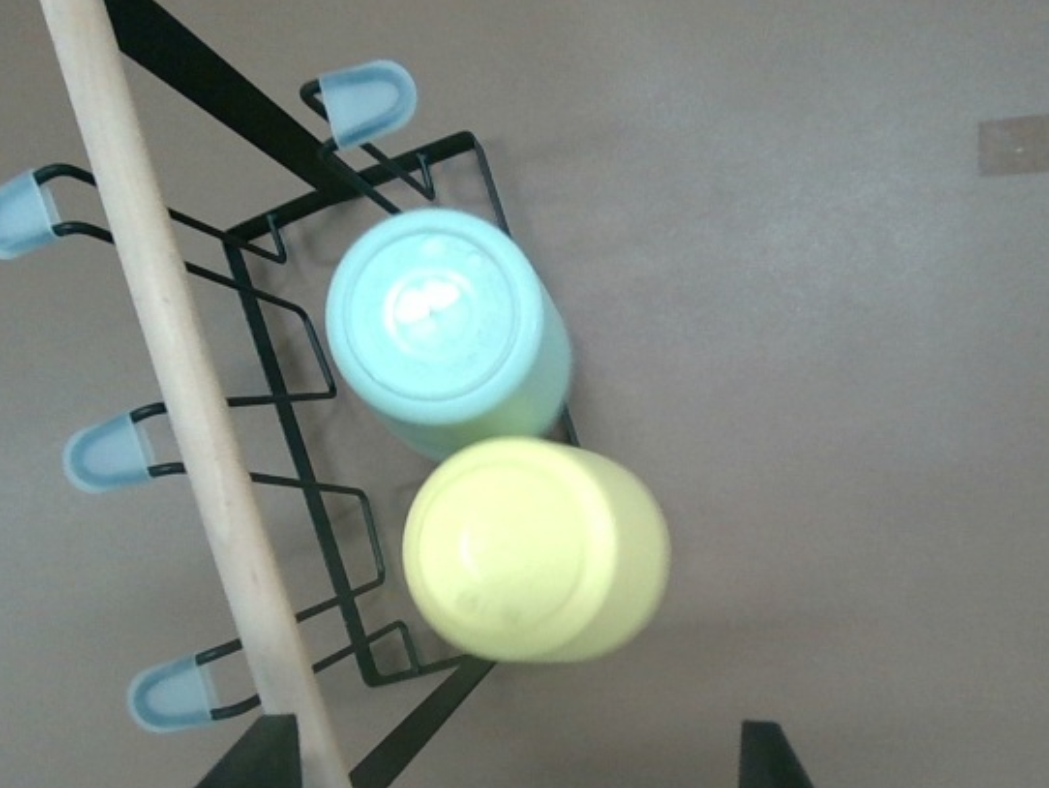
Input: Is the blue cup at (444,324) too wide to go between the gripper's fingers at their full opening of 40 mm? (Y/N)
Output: Y
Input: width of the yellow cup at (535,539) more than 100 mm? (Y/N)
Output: N
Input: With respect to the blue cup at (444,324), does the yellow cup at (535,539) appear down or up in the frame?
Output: down
